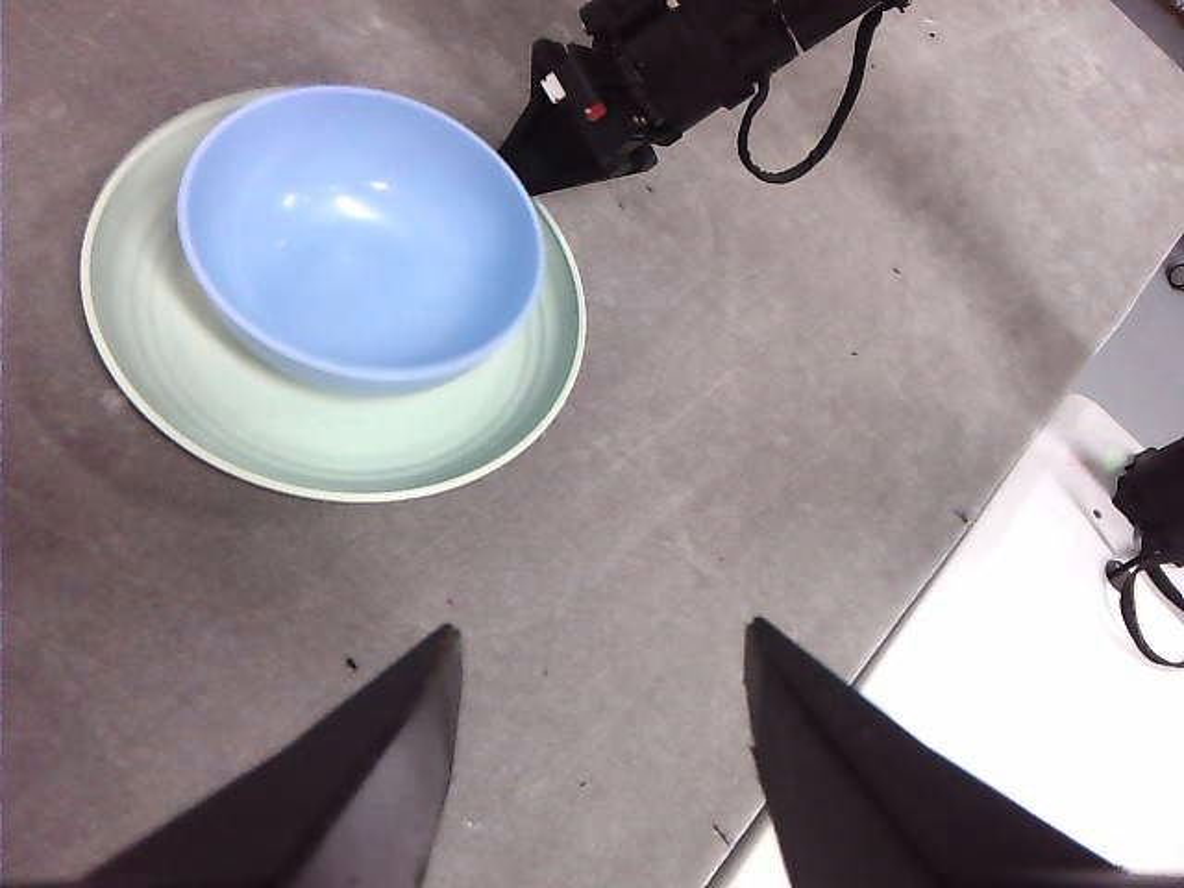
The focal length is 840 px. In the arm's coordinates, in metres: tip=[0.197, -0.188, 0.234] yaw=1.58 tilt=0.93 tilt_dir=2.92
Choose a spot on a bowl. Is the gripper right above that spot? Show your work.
Bowl: at (350, 232)
Where the gripper would land: (430, 826)
Gap right in the image ≈ -0.066 m
Gap up in the image ≈ 0.242 m
Image right, in the arm's axes = (cos(yaw), sin(yaw)) = (cos(1.58), sin(1.58)) = (-0.009, 1.000)
Image up, in the arm's axes = (-sin(yaw), cos(yaw)) = (-1.000, -0.009)
Move = gap right × image right + gap up × image up = -0.066 × (-0.009, 1.000) + 0.242 × (-1.000, -0.009) = (-0.241, -0.068) m
New position = tip + move = (0.197, -0.188) + (-0.241, -0.068) = (-0.044, -0.256) m
Distance to move = √((-0.241)² + (-0.068)²) = 0.250 m
Lined up (within 0.02 m)? 0.250 ≥ 0.02, so no
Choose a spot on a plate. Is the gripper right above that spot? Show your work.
Plate: at (278, 433)
Where the gripper would land: (430, 826)
Gap right in the image ≈ -0.077 m
Gap up in the image ≈ 0.136 m
Image right, in the arm's axes = (cos(yaw), sin(yaw)) = (cos(1.58), sin(1.58)) = (-0.009, 1.000)
Image up, in the arm's axes = (-sin(yaw), cos(yaw)) = (-1.000, -0.009)
Move = gap right × image right + gap up × image up = -0.077 × (-0.009, 1.000) + 0.136 × (-1.000, -0.009) = (-0.135, -0.078) m
New position = tip + move = (0.197, -0.188) + (-0.135, -0.078) = (0.062, -0.266) m
Distance to move = √((-0.135)² + (-0.078)²) = 0.156 m
Lined up (within 0.02 m)? 0.156 ≥ 0.02, so no
